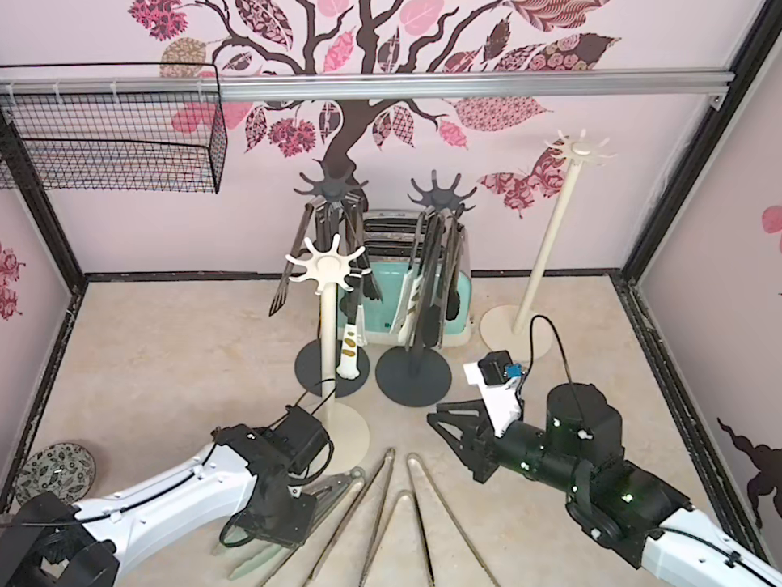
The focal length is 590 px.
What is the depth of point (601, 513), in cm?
57.5
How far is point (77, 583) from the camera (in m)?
0.423
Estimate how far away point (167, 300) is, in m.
1.194
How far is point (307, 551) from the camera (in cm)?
87.1
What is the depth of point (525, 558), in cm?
87.2
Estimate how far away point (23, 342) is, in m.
1.065
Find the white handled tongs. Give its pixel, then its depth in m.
(356, 334), 0.736 m
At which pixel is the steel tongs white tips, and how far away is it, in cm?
(406, 316), 86.1 cm
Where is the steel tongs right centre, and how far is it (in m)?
(412, 461), 0.966 m
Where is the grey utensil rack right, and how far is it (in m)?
(420, 375), 1.071 m
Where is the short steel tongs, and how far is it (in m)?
(405, 495), 0.925 m
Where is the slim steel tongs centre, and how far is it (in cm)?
(378, 512), 89.5 cm
